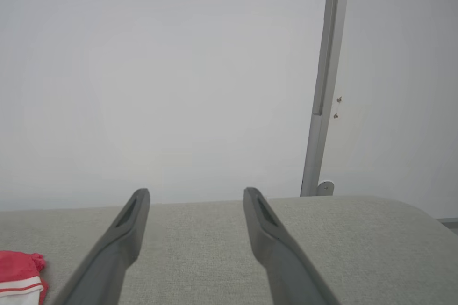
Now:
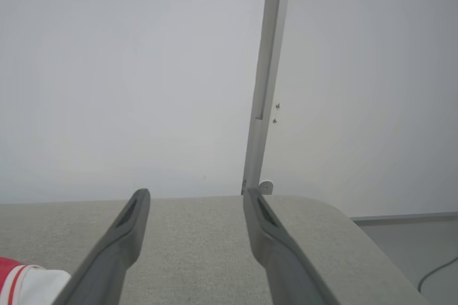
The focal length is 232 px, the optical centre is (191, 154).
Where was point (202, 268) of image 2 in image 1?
hidden
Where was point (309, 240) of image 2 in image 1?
[396, 244]
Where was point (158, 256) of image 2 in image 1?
[234, 259]
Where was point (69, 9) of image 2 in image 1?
[129, 21]
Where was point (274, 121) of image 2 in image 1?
[335, 116]
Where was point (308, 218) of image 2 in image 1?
[390, 220]
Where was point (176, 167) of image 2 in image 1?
[232, 169]
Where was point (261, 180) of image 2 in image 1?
[320, 180]
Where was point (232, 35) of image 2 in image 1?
[290, 29]
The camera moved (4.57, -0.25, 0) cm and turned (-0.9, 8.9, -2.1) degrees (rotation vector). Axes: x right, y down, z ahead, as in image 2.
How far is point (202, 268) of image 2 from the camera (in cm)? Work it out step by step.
In image 1: hidden, so can't triangulate
Depth by eye ≈ 28.4 cm
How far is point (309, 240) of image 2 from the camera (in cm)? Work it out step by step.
In image 1: (396, 244)
Lens distortion: too large to triangulate
Depth by eye ≈ 33.6 cm
